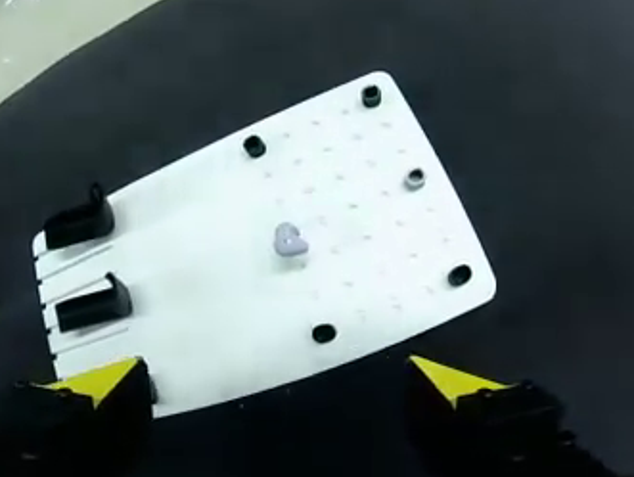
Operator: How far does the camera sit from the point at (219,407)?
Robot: Roughly 0.227 metres
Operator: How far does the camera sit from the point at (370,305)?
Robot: Roughly 0.223 metres
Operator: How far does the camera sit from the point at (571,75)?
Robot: Roughly 0.236 metres
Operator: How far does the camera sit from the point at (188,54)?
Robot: Roughly 0.291 metres
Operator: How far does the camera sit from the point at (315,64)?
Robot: Roughly 0.268 metres
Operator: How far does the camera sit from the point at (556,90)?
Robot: Roughly 0.236 metres
